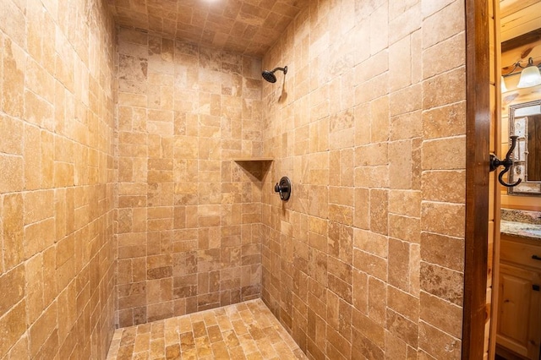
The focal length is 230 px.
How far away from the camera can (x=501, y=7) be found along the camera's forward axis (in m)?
1.62

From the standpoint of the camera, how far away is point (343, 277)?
1377mm

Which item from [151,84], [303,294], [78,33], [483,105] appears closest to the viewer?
[483,105]

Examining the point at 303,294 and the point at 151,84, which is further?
the point at 151,84

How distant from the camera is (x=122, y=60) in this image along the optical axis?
2049 mm

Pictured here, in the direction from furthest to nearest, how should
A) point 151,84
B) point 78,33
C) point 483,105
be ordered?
point 151,84 → point 78,33 → point 483,105

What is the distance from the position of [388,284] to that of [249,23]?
2152 mm

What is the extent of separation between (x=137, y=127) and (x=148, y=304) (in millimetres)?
1642

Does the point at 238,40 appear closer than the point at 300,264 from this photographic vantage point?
No

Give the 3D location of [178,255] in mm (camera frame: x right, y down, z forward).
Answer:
(-892, 736, 2240)

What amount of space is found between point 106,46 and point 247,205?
5.88 feet

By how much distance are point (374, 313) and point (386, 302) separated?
116mm

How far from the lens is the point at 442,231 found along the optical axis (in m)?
0.88

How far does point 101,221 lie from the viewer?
165 cm

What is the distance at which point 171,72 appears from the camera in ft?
7.20

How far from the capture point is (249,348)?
6.02ft

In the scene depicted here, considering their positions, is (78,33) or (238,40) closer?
(78,33)

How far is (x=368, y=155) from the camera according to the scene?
121 centimetres

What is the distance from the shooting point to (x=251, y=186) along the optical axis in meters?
2.52

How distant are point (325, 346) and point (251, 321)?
0.87m

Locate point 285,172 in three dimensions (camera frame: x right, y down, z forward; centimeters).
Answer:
(13, -6, 204)

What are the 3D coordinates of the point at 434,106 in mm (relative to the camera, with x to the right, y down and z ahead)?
(644, -291, 907)

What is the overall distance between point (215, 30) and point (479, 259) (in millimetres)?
2375
